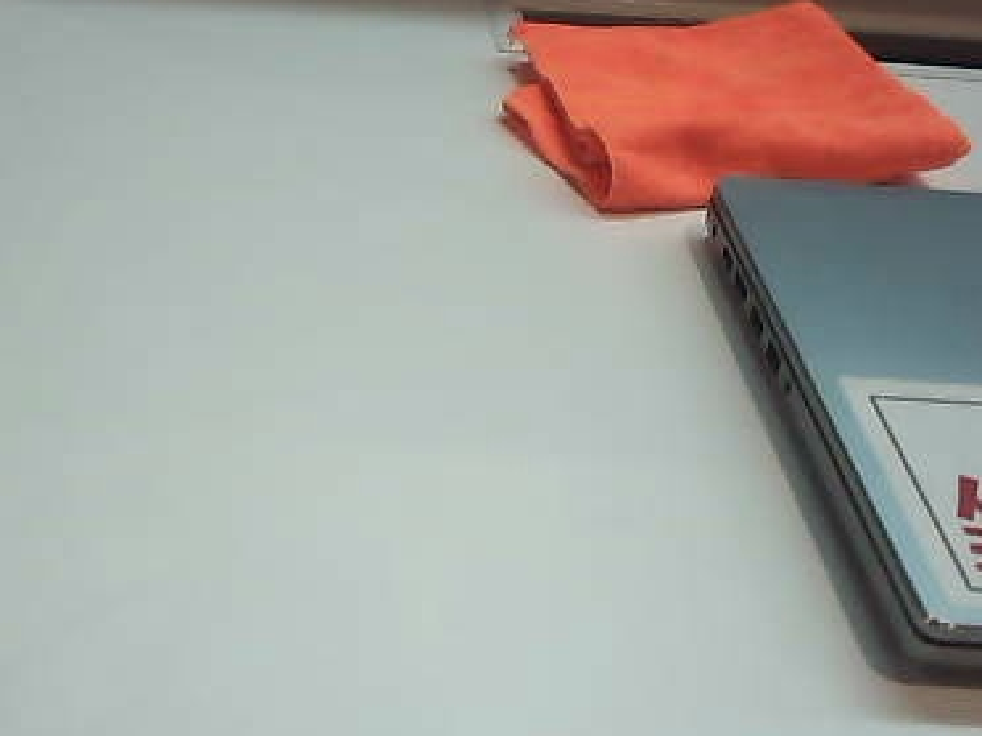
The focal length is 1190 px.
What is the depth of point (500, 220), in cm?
45.5
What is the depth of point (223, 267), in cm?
41.5
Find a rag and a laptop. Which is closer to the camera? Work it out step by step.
Rag: pixel (727, 101), depth ~ 52.2 cm
Laptop: pixel (978, 426), depth ~ 32.9 cm
Compare the depths: 32.9 < 52.2
Closer: laptop
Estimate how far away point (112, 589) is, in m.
0.289
